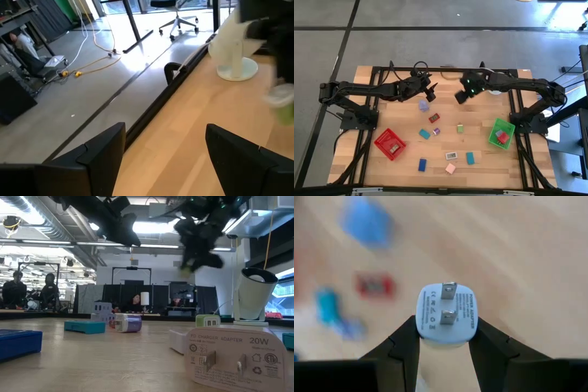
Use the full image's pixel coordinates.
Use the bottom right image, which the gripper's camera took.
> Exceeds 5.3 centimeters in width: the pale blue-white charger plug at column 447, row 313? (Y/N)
N
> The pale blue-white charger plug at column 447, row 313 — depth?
About 7.9 centimeters
